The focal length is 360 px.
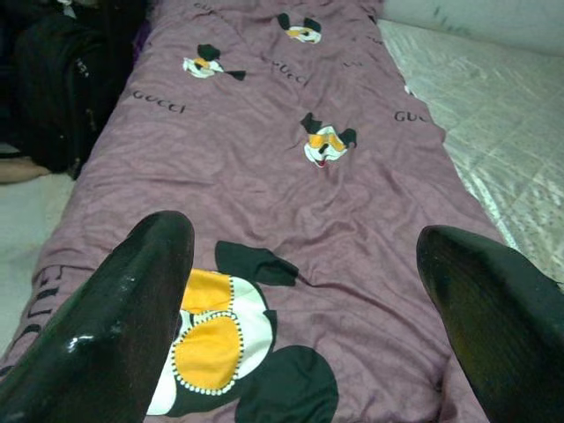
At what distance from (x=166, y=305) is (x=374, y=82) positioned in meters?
0.86

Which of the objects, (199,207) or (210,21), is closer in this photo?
(199,207)

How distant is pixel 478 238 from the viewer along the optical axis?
8.3cm

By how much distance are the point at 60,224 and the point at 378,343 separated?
425mm

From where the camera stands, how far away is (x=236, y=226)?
485 mm

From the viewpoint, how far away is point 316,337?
15.19 inches

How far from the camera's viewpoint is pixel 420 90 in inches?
36.16

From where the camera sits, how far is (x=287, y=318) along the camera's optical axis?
392mm

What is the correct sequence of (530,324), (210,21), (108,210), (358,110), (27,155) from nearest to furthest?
(530,324) → (108,210) → (358,110) → (210,21) → (27,155)

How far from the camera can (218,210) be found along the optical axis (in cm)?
50.0

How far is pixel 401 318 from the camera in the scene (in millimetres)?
426

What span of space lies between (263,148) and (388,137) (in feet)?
0.82

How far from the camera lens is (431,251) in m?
0.09

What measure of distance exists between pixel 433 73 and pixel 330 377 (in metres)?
0.94

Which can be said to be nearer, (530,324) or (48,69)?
(530,324)

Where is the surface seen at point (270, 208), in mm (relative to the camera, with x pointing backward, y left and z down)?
(-521, 21, -3)

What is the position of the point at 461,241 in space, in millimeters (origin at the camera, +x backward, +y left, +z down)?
(-83, -41, 7)

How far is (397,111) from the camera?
0.75 meters

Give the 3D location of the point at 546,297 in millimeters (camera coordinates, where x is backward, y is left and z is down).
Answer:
(-62, -45, 15)

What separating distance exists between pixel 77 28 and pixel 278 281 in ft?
2.82

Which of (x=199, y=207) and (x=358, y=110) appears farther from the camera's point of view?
(x=358, y=110)

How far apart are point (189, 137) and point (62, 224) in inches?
9.19

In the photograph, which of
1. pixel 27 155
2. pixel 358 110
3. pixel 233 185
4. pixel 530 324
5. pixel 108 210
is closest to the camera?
pixel 530 324
